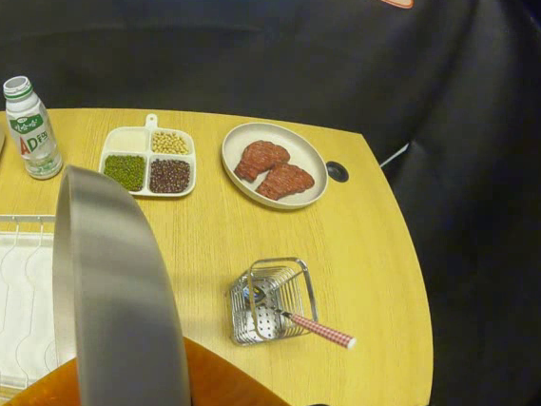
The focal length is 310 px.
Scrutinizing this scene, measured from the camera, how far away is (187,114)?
59.8 cm

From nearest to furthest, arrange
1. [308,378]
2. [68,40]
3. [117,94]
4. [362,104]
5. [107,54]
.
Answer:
[308,378]
[68,40]
[107,54]
[117,94]
[362,104]

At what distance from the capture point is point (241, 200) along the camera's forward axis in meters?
0.510

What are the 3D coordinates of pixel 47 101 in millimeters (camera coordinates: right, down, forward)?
(-460, -273, 518)

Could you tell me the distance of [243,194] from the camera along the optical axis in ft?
1.701

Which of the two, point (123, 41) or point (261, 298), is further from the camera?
point (123, 41)

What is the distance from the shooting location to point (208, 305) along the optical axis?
1.271ft

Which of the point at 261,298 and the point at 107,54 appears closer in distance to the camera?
the point at 261,298

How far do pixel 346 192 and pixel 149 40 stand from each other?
1.664 ft

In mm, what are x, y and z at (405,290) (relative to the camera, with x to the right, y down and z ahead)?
(270, 172, 529)

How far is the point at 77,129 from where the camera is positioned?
0.483 metres

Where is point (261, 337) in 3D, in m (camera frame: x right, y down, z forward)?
(0.001, 0.184, 0.350)

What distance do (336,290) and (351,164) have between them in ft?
1.070

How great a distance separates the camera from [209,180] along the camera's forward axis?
1.683 feet

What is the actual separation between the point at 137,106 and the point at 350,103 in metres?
0.543

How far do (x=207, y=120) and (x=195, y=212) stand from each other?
252mm

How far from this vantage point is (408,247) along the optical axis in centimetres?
59.1

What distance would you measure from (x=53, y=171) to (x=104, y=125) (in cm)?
16.4

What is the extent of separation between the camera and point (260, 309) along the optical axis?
37.7 centimetres

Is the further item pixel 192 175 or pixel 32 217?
pixel 192 175

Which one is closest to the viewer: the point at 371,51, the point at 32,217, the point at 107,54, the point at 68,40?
the point at 32,217

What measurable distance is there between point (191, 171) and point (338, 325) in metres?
0.366

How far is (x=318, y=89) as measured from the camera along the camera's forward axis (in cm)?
72.7
